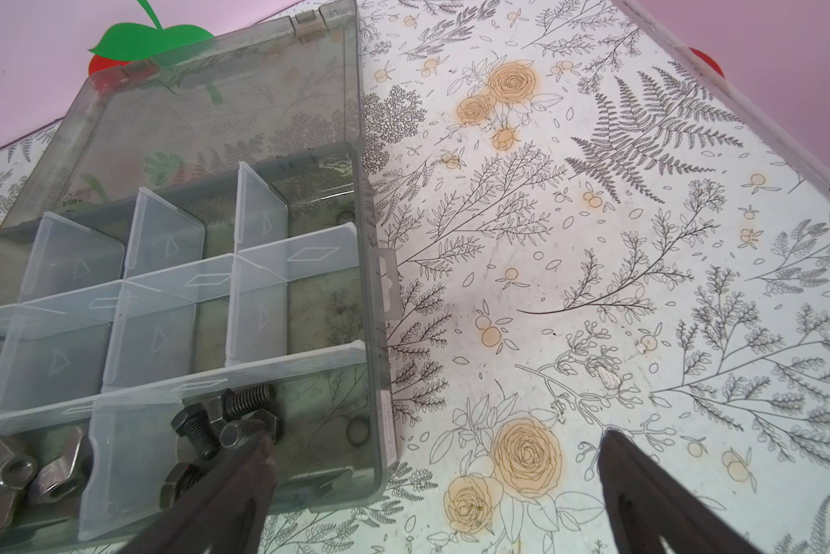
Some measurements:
Question: The black bolt at <190, 421> would end up on which side, right or left, if the picture were turned through 180°?
Answer: right

Question: If the frame stays fixed, which way must the picture move to put the grey organiser box at <177, 273> in the centre, left or right?
Answer: right

Question: Compared with the left side of the image, does the right side show less or more of the grey organiser box at <177, 273>?
Answer: less

